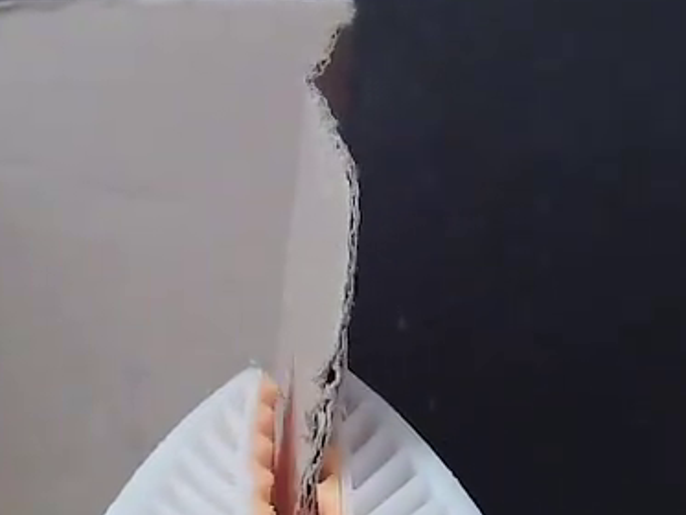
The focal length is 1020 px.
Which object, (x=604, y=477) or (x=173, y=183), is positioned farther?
(x=604, y=477)

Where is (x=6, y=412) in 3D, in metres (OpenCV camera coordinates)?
(-0.070, 0.033, 0.201)

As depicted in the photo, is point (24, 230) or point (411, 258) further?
point (411, 258)

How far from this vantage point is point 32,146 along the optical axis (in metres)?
0.202

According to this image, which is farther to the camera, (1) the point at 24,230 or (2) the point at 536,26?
(2) the point at 536,26

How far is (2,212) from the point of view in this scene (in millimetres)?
204

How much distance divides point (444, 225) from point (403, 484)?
170 mm

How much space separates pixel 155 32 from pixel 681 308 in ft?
0.522

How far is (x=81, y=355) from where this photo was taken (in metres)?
0.196

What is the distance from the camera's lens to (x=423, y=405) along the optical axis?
280 mm

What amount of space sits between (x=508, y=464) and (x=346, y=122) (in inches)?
4.52

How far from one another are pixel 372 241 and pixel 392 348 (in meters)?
0.032

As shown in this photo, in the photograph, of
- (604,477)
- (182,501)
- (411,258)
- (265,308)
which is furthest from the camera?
(411,258)

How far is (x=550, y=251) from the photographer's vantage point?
0.280 meters

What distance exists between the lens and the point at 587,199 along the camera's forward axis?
0.280m

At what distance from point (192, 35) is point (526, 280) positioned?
129mm

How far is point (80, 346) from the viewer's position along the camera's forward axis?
0.196 metres

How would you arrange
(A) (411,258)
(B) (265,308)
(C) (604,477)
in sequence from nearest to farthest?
(B) (265,308) < (C) (604,477) < (A) (411,258)

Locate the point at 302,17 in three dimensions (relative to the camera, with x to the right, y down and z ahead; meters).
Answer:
(-0.007, -0.045, 0.186)

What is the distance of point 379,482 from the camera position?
0.128 metres

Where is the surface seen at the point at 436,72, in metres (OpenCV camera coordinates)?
(0.029, -0.056, 0.304)

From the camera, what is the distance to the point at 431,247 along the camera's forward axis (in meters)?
0.291

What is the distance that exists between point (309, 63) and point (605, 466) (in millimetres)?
142
